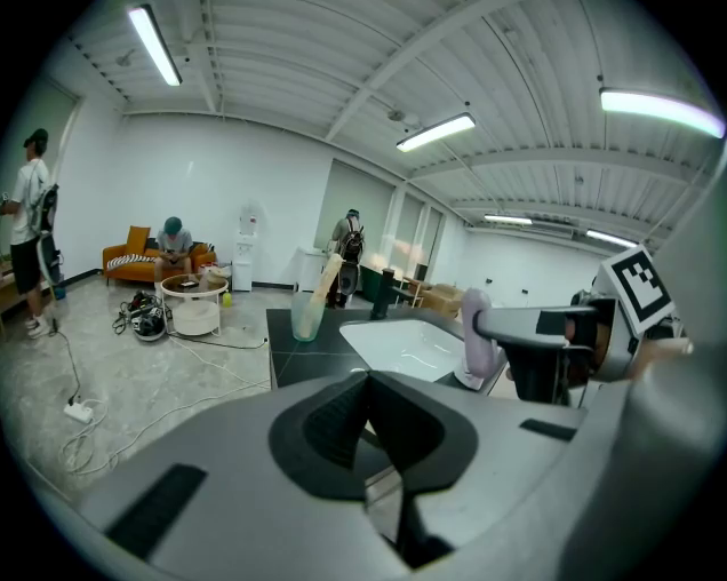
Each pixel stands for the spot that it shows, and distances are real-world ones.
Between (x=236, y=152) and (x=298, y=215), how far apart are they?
4.607ft

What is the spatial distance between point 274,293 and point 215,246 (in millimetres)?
1167

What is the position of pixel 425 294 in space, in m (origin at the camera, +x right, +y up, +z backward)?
(1.165, -0.076, -3.119)

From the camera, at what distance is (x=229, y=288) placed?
2061mm

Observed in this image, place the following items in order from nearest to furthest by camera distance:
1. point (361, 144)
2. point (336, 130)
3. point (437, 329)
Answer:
point (437, 329)
point (336, 130)
point (361, 144)

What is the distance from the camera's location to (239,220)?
6.985 ft

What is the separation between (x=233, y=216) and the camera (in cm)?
207.4

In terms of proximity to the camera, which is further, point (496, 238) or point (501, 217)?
point (496, 238)

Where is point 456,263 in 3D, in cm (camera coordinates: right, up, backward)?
(288.0, 82.8, -491.7)

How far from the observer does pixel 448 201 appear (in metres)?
3.811

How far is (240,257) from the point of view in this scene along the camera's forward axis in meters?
2.085

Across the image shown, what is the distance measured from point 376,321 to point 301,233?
2.545 metres

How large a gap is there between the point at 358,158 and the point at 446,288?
3002 millimetres

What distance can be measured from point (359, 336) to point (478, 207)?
4.417m

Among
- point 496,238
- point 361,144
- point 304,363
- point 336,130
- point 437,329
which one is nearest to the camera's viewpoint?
point 304,363

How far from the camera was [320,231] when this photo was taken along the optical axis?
2.829 meters

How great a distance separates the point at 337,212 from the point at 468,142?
2.321 metres

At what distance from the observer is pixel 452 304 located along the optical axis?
3.053m

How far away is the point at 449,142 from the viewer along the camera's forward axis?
1.846m

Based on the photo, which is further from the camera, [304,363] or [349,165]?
[349,165]

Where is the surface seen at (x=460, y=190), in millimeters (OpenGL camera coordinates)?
(2132, 2209, -3191)

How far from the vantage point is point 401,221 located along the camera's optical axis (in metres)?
3.646

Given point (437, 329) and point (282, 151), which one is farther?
point (282, 151)
